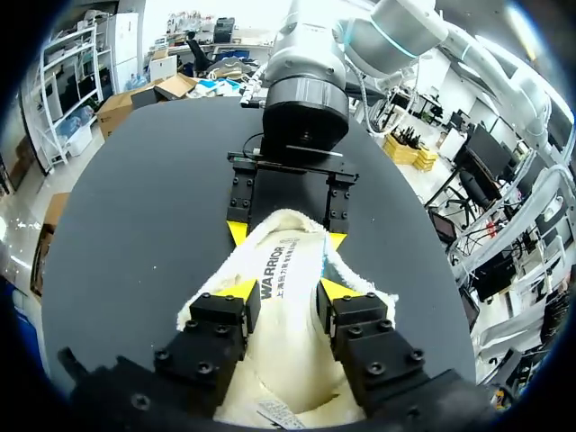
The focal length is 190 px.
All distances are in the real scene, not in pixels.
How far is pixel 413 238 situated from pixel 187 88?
1431 millimetres

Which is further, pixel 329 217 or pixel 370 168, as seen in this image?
pixel 370 168

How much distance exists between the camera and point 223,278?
113 millimetres

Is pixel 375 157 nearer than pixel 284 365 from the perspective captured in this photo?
No

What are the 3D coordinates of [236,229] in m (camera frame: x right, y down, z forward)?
(-0.050, 0.018, 0.173)

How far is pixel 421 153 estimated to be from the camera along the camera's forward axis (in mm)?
1895

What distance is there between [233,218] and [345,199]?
4.37 inches

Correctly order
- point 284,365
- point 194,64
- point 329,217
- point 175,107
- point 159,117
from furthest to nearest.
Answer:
point 194,64 → point 175,107 → point 159,117 → point 329,217 → point 284,365

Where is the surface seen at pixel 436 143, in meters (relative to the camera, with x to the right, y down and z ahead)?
(3.326, -1.530, 3.144)

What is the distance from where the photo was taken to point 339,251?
0.709 ft

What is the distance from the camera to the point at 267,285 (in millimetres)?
112

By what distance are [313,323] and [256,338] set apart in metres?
0.03

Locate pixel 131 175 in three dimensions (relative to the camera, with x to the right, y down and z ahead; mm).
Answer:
(-254, -57, 224)

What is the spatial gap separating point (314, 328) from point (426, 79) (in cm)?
615.2

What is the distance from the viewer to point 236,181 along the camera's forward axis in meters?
0.18

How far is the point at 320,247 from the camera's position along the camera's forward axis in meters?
0.14

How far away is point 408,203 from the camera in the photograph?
0.984ft

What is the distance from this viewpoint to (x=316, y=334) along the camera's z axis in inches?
3.60

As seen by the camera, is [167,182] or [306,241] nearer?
[306,241]

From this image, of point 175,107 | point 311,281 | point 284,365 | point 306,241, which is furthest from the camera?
point 175,107

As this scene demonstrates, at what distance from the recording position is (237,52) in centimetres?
274.3

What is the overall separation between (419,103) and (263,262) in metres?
6.25

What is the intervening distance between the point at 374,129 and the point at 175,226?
1860 mm
